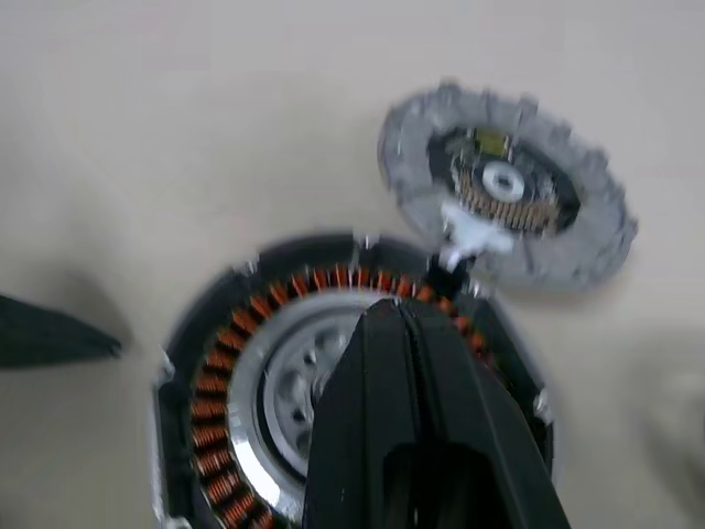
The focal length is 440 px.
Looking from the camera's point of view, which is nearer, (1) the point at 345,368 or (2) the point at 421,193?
(1) the point at 345,368

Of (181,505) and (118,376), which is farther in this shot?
(118,376)

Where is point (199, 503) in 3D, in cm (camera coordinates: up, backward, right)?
(-4.9, -8.9, -3.0)

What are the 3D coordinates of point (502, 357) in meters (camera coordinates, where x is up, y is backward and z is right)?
(-0.023, -0.111, 0.039)

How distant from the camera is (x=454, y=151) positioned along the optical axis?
5.96 inches

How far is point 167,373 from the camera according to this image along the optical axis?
0.098m

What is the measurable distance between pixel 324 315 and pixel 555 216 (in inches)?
3.41

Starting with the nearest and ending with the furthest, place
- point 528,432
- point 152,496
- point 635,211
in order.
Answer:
point 528,432 < point 152,496 < point 635,211

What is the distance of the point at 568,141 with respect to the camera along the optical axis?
0.166 meters

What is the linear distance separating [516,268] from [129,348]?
114 mm

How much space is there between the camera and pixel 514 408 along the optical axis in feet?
0.217

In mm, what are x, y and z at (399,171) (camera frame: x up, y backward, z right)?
(29, -135, 16)

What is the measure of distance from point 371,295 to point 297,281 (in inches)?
0.81

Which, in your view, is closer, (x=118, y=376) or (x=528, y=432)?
(x=528, y=432)

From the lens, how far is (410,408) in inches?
2.43

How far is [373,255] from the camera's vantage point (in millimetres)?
125

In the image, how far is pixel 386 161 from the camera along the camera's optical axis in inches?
5.37

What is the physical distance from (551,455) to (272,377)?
0.211 ft

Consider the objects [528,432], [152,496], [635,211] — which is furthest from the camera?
[635,211]

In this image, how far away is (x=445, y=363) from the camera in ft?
0.229

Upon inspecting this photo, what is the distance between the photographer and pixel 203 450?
0.095 m

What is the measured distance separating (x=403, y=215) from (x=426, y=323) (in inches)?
2.07

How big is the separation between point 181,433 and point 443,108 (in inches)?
5.27
